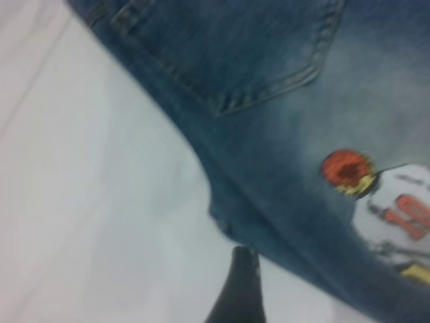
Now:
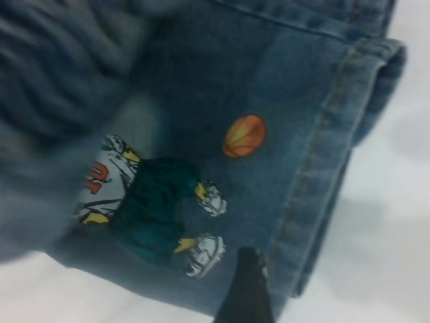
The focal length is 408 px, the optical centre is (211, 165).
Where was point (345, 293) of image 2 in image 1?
out of view
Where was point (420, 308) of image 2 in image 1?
out of view
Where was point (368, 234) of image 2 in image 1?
out of view
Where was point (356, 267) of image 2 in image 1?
out of view
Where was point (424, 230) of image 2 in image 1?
out of view
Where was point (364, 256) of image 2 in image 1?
out of view
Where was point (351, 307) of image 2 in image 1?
out of view
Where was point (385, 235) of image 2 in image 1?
out of view
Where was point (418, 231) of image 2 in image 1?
out of view
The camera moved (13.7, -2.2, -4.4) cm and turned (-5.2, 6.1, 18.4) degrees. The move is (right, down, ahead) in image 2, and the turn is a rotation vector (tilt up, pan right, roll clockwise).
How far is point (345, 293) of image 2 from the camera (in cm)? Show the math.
Same point in image 1: out of view, so can't triangulate
Depth by eye ≈ 25.2 cm
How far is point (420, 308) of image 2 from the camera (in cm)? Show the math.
Same point in image 1: out of view, so can't triangulate
Depth by eye ≈ 23.7 cm
